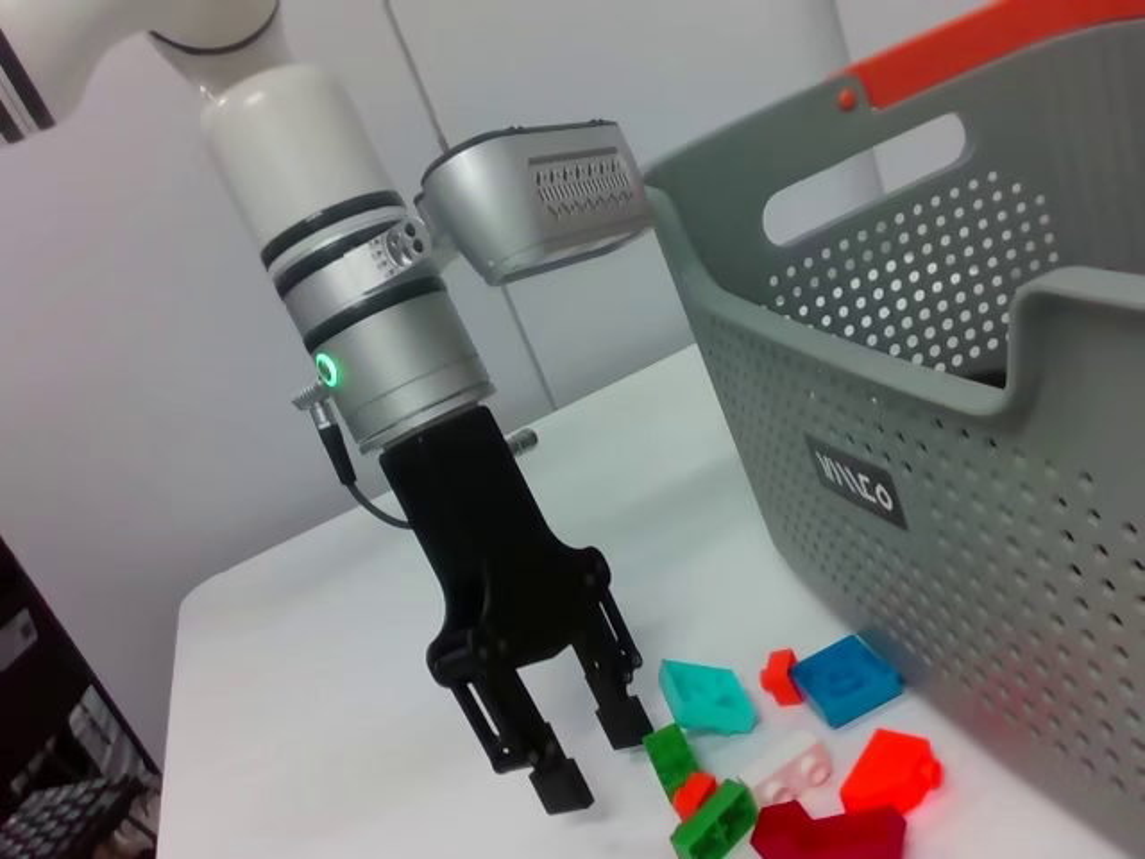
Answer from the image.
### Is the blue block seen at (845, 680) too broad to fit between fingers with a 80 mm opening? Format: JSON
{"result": false}

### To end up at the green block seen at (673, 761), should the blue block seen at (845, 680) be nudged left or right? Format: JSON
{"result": "left"}

